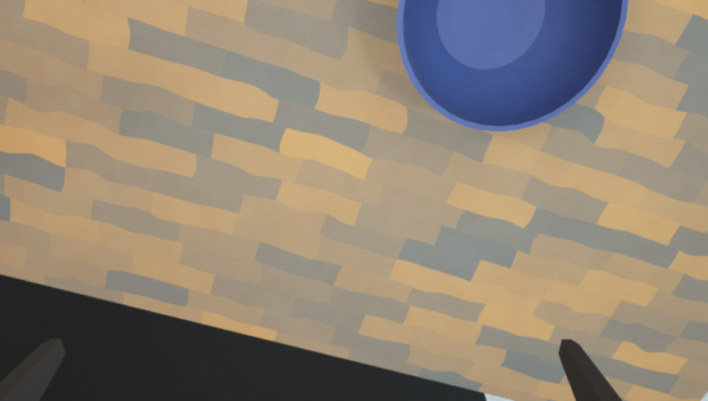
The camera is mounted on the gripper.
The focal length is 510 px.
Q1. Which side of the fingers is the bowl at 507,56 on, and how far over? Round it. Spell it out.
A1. Right by ten centimetres

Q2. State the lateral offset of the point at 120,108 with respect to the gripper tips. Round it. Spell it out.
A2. Left by fourteen centimetres

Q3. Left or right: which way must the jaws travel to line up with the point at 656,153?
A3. Right

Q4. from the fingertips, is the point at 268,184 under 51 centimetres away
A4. Yes

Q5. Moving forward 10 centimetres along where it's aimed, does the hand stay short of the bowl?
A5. Yes

